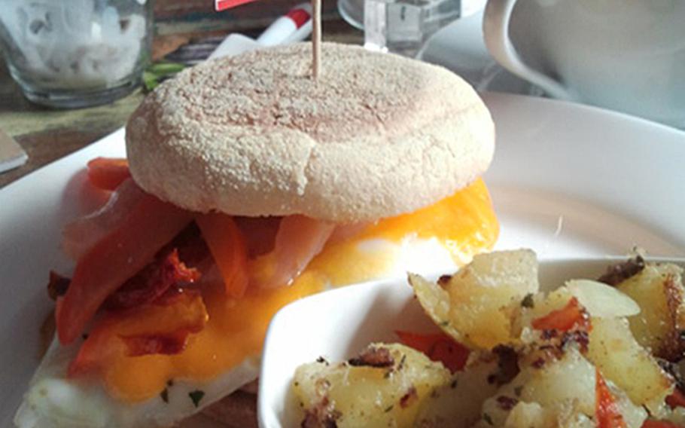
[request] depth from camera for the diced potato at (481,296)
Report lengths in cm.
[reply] 28.6 centimetres.
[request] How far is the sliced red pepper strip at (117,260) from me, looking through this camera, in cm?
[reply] 34.3 centimetres.
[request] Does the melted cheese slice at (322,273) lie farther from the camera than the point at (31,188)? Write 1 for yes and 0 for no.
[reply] 0
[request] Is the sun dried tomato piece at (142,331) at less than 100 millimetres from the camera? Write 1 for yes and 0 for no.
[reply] 0
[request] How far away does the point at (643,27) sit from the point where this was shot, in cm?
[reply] 40.9 centimetres.
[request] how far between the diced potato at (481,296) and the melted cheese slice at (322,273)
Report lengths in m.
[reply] 0.070 metres.
